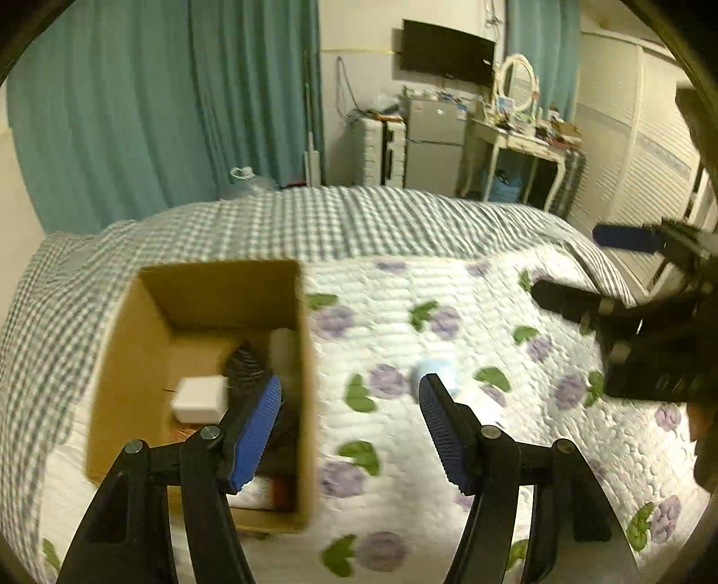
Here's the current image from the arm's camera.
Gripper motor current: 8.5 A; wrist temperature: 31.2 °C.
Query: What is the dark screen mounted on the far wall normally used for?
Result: It is normally used for watching programmes and videos.
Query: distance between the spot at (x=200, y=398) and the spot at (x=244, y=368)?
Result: 5.6 centimeters
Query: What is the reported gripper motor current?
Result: The reported gripper motor current is 8.5 A.
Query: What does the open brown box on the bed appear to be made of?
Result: Cardboard.
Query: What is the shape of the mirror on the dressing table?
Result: The mirror is oval.
